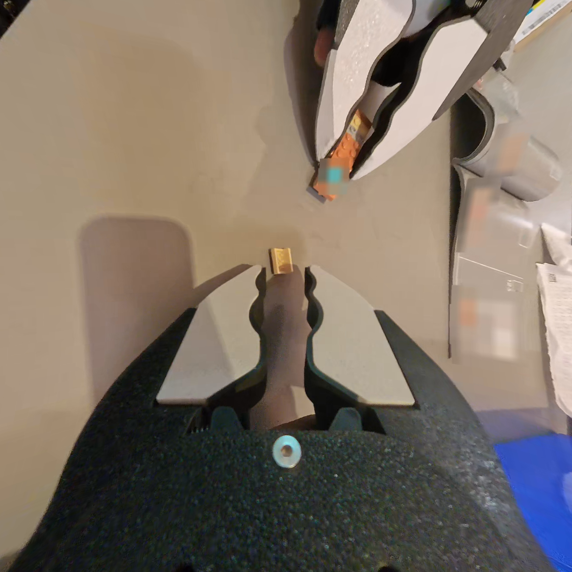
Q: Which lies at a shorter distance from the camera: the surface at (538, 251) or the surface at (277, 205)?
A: surface at (277, 205)
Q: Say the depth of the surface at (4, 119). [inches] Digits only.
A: 4.2
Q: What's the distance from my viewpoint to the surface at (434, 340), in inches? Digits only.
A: 8.2
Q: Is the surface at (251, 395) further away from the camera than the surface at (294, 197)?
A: no
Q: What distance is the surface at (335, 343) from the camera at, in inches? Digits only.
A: 3.1
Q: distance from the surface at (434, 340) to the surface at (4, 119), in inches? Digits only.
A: 11.8
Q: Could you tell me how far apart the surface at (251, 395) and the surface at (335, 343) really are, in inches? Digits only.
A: 1.2
